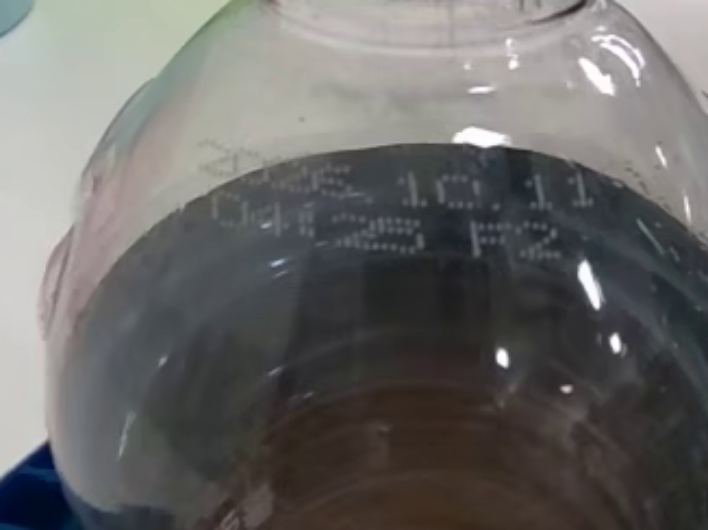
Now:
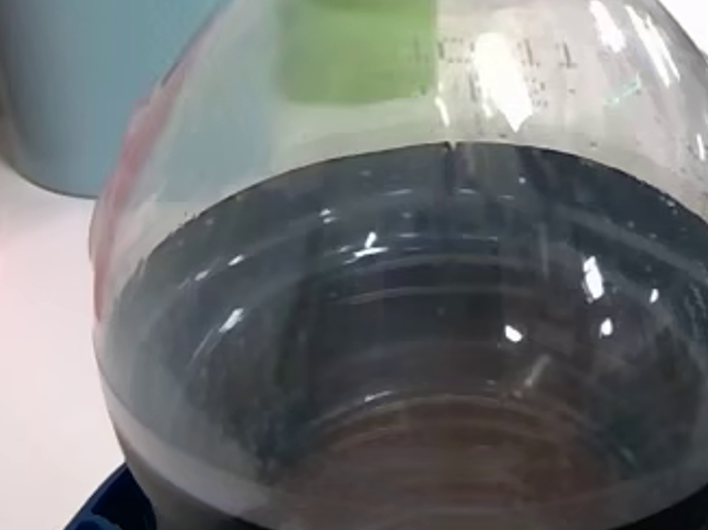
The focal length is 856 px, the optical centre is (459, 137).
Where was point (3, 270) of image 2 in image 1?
out of view
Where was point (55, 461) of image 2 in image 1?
out of view
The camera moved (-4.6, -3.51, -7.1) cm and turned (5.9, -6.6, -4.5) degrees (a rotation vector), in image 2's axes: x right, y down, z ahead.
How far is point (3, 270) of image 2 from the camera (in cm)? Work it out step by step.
Match in image 1: out of view, so can't triangulate
Estimated depth ≈ 39.9 cm
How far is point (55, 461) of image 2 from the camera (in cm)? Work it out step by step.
Match in image 1: out of view, so can't triangulate
Estimated depth ≈ 30.0 cm
